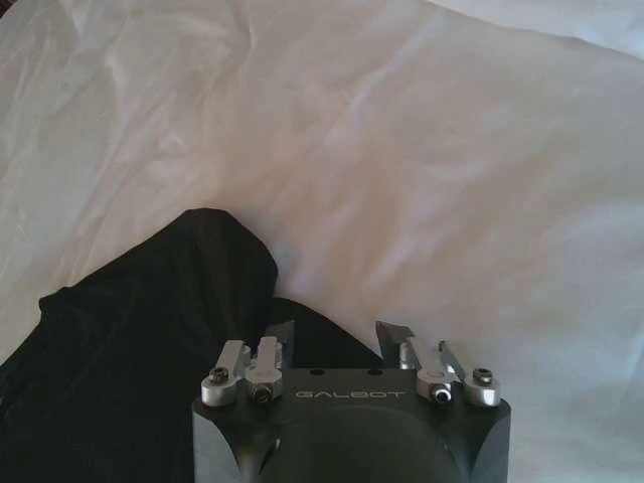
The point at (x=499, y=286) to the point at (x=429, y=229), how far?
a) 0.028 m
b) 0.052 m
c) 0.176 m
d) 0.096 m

b)

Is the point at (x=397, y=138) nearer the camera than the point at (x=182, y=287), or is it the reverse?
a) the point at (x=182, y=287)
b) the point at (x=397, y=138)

b)

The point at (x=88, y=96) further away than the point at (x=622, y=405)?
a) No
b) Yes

b)

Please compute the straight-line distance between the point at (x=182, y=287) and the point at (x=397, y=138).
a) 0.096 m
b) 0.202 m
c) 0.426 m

b)

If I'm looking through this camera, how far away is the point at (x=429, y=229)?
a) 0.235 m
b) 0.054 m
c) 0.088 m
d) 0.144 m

a)

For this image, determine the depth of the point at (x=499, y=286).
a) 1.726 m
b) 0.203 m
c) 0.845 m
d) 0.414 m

b)

